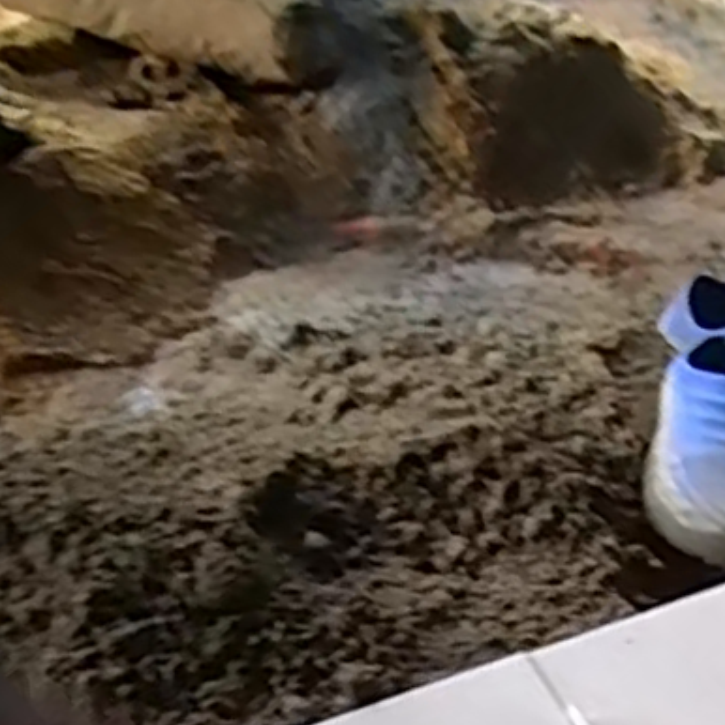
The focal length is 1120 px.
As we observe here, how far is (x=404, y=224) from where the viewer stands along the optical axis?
148.2 cm

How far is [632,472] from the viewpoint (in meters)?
0.98

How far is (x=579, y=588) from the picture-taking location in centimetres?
88.0

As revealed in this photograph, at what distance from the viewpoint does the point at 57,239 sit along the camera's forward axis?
1283 millimetres

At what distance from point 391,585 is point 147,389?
1.468ft

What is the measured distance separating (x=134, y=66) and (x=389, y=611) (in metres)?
0.94

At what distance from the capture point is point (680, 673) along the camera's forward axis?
797 mm

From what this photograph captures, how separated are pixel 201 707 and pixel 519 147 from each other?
3.370 ft

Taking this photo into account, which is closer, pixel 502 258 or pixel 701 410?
pixel 701 410

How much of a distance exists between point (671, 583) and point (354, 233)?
70.3 cm

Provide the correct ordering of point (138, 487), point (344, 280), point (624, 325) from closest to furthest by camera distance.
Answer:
point (138, 487), point (624, 325), point (344, 280)

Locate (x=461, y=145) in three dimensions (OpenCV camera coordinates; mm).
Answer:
(133, -286, 1527)

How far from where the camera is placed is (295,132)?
1.50 metres

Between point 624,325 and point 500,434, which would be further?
point 624,325

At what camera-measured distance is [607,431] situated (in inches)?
39.74

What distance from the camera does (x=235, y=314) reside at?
1324mm

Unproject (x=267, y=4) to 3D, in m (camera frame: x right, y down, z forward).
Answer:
(-0.115, -0.446, 1.495)

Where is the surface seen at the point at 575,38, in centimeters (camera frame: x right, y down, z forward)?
(30.0, -45.0, 160.3)

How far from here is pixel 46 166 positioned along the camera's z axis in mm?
1298

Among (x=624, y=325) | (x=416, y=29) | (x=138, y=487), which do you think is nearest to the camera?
(x=138, y=487)

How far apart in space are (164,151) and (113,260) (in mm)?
178

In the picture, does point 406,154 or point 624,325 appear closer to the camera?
point 624,325

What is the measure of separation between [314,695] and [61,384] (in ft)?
1.79
